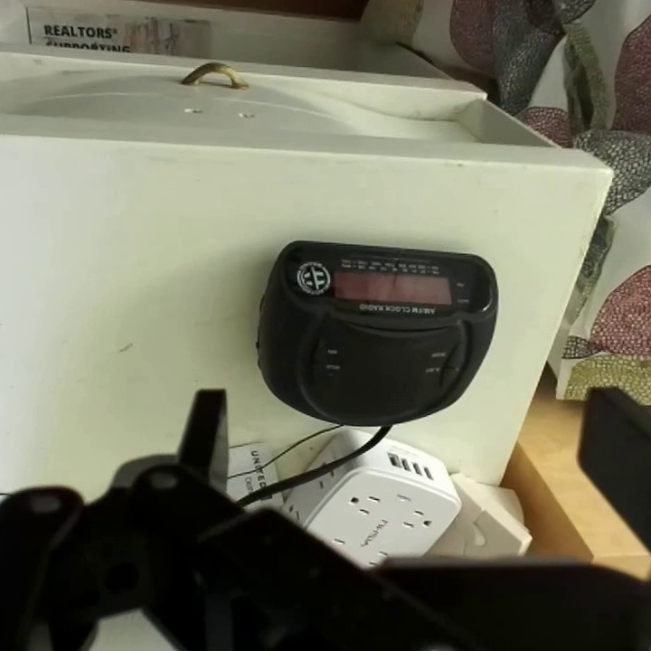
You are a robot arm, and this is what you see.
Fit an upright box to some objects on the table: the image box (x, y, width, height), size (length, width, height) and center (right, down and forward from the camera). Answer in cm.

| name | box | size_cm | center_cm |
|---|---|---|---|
| black clock radio | [257, 241, 241, 185] | [13.0, 9.6, 5.0] | [2.6, 0.3, 38.8] |

